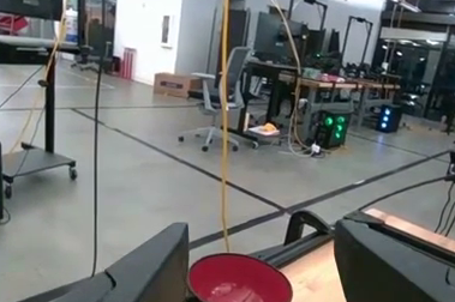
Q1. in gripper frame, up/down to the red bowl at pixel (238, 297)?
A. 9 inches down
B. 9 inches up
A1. A. 9 inches down

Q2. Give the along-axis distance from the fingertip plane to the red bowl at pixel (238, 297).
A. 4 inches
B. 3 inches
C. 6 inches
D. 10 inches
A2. D. 10 inches

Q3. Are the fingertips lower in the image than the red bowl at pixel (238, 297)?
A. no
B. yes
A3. A. no

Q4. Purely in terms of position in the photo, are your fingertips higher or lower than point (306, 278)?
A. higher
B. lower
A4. A. higher

